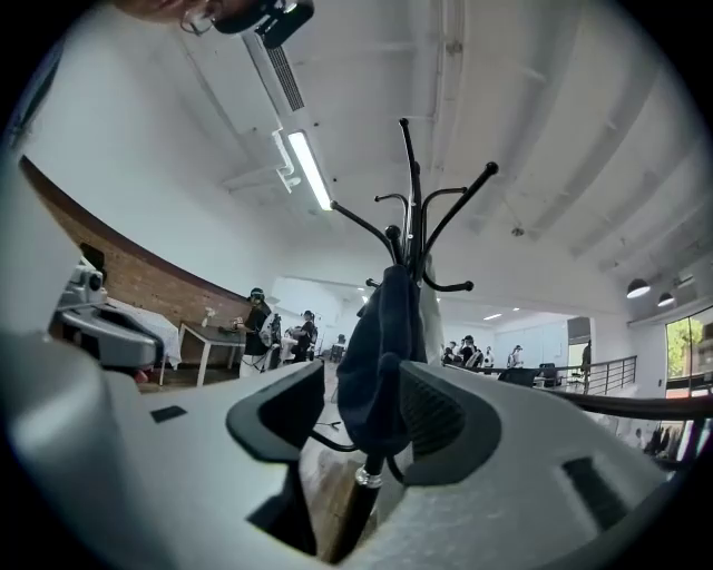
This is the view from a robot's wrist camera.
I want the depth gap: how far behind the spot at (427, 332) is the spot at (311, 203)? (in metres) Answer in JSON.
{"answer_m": 2.47}
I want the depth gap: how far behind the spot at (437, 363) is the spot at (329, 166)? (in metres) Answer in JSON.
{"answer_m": 1.91}
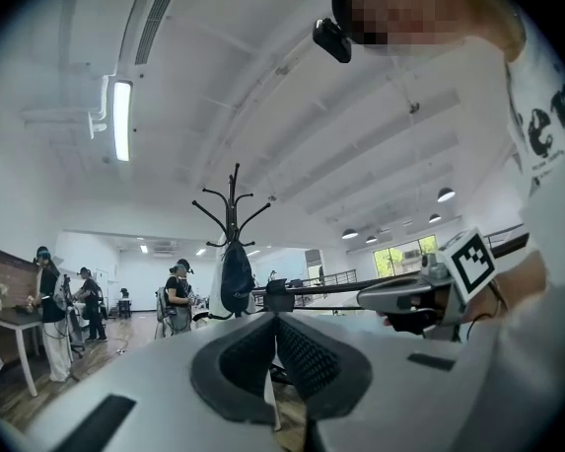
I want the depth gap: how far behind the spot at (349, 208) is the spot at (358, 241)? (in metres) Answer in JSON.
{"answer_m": 1.00}
